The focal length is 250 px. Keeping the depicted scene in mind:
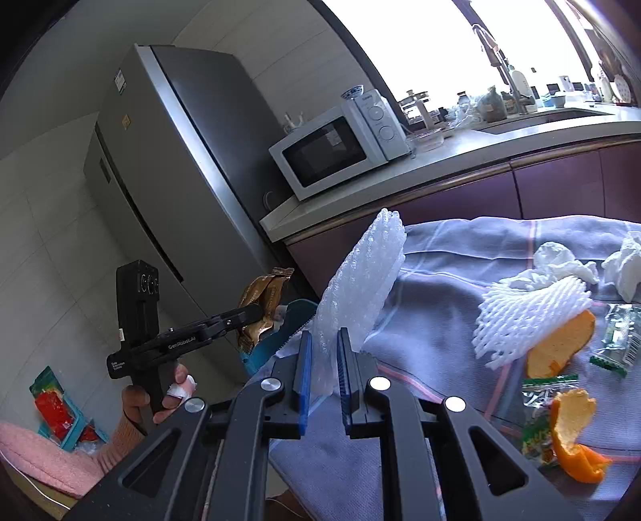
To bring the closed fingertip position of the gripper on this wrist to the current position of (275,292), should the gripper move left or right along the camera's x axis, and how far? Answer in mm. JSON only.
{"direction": "left", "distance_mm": 48}

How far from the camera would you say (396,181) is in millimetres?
560

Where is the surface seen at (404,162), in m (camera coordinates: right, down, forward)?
(0.245, -0.336, 0.644)

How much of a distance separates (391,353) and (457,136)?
0.847m

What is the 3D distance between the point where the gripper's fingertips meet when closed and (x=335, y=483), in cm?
13.6

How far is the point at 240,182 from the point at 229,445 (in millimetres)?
829

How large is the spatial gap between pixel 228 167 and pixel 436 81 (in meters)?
1.028

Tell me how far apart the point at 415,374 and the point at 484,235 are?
0.227m

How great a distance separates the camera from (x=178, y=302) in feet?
3.681

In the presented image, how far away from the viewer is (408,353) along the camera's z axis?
22.9cm

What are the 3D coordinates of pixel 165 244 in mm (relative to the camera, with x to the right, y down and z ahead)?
(-652, -137, 878)

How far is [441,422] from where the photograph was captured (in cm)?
6.0

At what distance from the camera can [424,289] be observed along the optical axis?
28.3cm

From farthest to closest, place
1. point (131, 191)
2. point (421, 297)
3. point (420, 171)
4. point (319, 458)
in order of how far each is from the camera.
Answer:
point (131, 191)
point (420, 171)
point (421, 297)
point (319, 458)

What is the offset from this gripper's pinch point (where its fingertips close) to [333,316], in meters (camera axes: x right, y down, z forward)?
(0.005, -0.015, 0.006)

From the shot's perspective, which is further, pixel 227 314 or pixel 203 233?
pixel 203 233

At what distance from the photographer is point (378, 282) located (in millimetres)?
146

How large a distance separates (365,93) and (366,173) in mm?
279

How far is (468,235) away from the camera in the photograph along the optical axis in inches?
12.37

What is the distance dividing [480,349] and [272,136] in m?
1.126

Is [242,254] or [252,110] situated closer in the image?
[242,254]

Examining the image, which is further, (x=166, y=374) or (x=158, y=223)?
(x=158, y=223)

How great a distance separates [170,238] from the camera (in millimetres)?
844

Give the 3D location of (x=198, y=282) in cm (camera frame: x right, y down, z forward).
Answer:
(-51.3, 2.2, 94.1)

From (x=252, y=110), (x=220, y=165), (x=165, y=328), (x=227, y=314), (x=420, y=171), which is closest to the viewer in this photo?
(x=227, y=314)

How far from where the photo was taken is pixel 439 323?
24.2 cm

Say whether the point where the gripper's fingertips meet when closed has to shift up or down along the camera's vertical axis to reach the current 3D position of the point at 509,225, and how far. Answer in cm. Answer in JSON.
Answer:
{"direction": "up", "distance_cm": 11.1}
